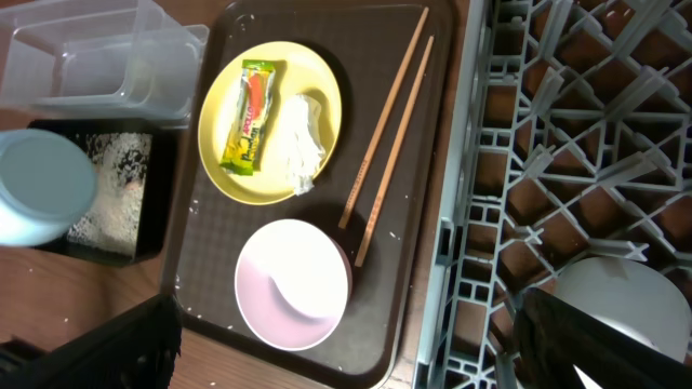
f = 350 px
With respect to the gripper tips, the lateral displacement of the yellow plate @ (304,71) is 0.045 m to the left.
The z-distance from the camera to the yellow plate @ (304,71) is 0.390 m.
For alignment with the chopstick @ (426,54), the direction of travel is right.
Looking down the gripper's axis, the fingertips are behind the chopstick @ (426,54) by 0.298 m.
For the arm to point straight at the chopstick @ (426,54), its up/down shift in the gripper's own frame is 0.052 m up.
